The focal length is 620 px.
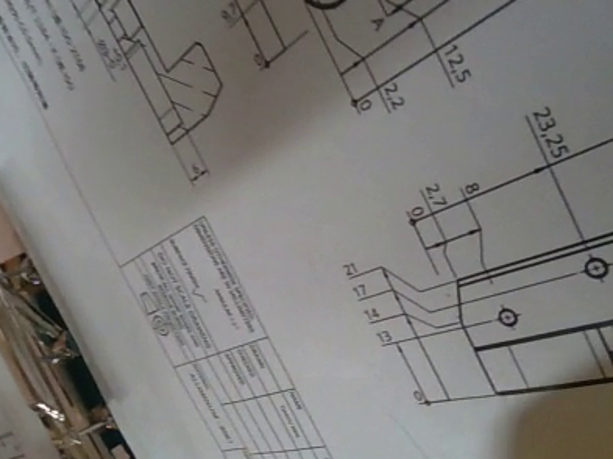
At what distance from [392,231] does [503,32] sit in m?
0.032

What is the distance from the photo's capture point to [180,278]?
138 mm

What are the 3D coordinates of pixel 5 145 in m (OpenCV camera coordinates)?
(-0.085, -0.024, 0.169)

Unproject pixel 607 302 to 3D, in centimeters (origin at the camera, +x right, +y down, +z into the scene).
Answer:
(3.8, 0.9, 8.2)

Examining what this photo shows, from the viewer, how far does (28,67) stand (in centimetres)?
14.8

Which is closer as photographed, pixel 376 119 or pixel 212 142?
pixel 376 119

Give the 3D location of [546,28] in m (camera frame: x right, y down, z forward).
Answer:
(0.028, -0.023, 0.077)

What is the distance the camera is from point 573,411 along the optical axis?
89mm

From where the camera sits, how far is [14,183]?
0.173 meters

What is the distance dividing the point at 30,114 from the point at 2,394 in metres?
0.150

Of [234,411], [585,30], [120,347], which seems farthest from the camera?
[120,347]

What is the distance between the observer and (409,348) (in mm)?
104

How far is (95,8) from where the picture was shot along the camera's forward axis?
0.410 feet

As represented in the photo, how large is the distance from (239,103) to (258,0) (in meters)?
0.017

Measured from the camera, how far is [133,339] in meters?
0.160

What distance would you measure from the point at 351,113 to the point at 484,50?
0.022 meters

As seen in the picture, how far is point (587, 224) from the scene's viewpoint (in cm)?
8.1

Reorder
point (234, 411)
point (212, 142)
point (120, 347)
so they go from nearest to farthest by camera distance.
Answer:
point (212, 142) < point (234, 411) < point (120, 347)

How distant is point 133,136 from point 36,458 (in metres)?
0.187

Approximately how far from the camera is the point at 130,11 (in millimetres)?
119

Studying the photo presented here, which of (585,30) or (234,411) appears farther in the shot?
(234,411)

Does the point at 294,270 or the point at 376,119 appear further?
the point at 294,270

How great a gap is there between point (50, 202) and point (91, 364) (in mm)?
52
